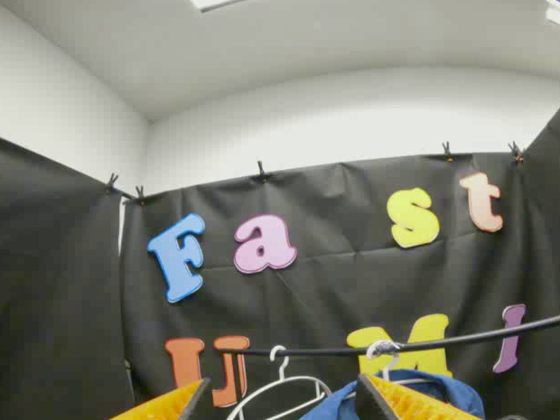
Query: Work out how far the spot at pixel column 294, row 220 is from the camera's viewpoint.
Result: 39.3 in.
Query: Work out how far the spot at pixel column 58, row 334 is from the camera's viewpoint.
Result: 23.3 in.
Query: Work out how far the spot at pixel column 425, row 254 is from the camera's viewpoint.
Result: 33.7 in.
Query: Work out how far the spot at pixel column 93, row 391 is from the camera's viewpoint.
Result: 22.9 in.
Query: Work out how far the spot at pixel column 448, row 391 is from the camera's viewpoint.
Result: 12.3 in.
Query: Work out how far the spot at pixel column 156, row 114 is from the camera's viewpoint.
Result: 97.9 in.
